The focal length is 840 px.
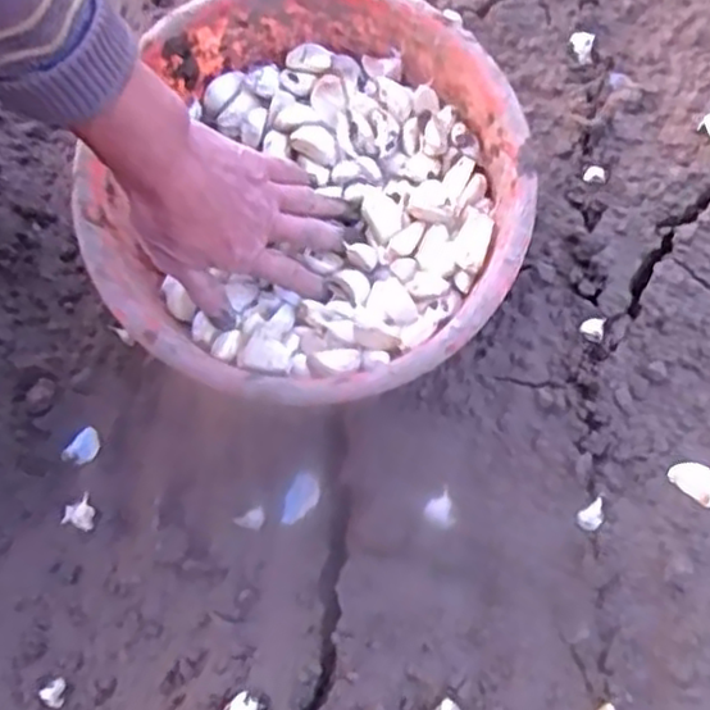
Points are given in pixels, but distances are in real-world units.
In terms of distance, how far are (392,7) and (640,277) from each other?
25.7 cm

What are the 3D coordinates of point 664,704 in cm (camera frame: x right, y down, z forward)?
(19.5, 22.0, 50.8)

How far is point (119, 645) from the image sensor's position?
56.2 centimetres

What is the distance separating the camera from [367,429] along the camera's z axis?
22.57 inches

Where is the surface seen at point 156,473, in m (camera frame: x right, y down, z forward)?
(-0.138, 0.083, 0.594)

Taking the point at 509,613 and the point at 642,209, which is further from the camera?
the point at 642,209

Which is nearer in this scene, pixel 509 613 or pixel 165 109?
pixel 165 109

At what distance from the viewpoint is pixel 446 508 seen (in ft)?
1.81

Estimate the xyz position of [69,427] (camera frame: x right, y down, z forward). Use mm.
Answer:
(-204, 53, 616)

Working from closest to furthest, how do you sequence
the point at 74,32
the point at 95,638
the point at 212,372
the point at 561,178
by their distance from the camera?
the point at 74,32 < the point at 212,372 < the point at 95,638 < the point at 561,178

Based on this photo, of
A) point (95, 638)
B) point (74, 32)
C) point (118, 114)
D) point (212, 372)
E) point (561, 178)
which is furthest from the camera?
point (561, 178)

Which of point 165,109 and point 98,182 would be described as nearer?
point 165,109

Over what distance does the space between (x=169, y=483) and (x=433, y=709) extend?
23.3cm

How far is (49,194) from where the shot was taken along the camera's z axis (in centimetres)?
68.8

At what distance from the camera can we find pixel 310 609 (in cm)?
54.4

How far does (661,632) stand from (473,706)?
13.0 cm

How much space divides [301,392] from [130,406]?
17.2 cm

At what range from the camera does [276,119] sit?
607 mm

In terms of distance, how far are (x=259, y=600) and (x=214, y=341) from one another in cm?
17.3

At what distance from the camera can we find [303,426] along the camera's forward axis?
0.58m

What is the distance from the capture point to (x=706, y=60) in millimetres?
664

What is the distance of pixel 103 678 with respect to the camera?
55.7 centimetres

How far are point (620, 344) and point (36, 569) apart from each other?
43.8 cm
